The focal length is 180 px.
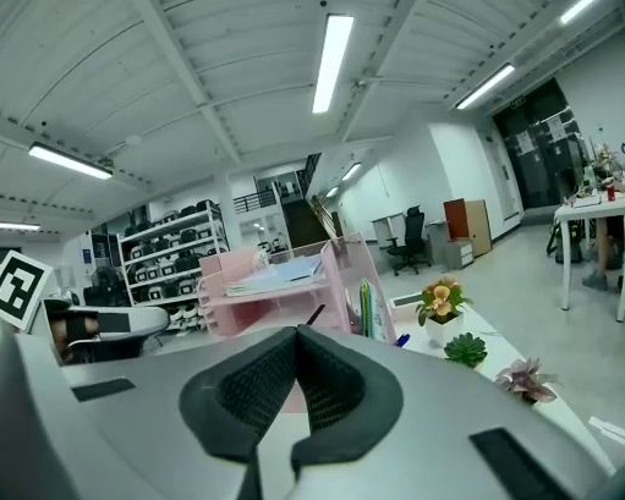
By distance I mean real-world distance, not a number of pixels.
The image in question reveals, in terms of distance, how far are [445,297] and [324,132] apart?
11.525ft

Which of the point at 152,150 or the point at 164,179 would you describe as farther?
the point at 164,179

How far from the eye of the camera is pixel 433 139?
2.471 metres

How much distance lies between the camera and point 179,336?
8.015 ft

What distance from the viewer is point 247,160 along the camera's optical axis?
2999mm

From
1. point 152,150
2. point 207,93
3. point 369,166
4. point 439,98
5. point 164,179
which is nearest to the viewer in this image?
point 207,93

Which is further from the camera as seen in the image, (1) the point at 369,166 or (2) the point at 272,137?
(1) the point at 369,166

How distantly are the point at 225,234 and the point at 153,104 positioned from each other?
2.231 meters

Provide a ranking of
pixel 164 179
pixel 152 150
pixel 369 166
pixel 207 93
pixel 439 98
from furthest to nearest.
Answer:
1. pixel 369 166
2. pixel 164 179
3. pixel 439 98
4. pixel 152 150
5. pixel 207 93

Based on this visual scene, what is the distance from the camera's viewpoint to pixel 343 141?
3117 millimetres

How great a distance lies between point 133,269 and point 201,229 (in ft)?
5.584

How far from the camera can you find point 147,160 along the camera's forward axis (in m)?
2.069

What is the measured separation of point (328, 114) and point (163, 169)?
9.818 ft

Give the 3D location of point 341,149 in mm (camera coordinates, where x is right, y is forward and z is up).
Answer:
(632, 3485, 2057)

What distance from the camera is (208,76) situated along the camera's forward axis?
4.011 feet

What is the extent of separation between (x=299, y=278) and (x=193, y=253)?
3.199 m

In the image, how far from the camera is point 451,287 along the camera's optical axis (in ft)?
1.135

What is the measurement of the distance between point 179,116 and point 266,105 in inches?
43.43

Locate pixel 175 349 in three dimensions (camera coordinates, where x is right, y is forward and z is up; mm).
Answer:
(-1882, 2068, -1440)

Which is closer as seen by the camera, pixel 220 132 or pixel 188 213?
pixel 220 132

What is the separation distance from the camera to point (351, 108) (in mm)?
2351

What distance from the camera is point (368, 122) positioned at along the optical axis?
9.556 feet

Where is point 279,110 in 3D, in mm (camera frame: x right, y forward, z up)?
(-436, 2135, 1934)
